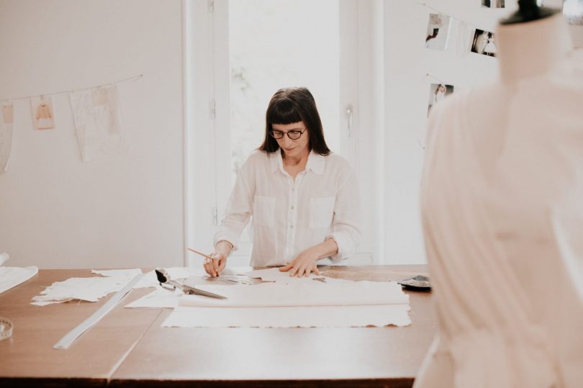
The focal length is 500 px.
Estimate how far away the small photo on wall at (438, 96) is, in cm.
299.2
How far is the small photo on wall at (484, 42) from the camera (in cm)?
296.1
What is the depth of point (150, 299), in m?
1.52
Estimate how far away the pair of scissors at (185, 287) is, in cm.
160.9
